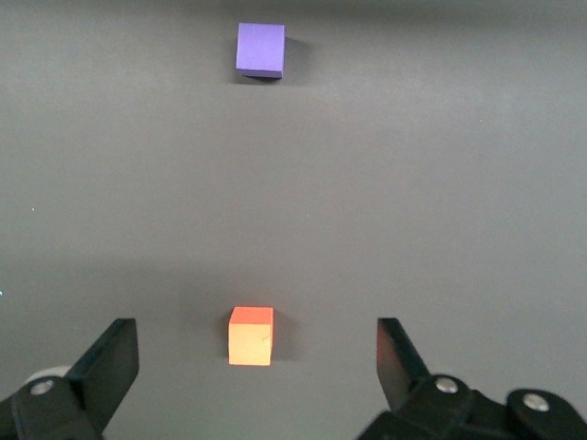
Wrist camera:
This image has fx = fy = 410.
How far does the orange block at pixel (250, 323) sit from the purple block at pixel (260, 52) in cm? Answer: 38 centimetres
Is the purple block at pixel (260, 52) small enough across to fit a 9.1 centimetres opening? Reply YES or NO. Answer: YES
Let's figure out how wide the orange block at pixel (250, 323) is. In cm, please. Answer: 6 centimetres
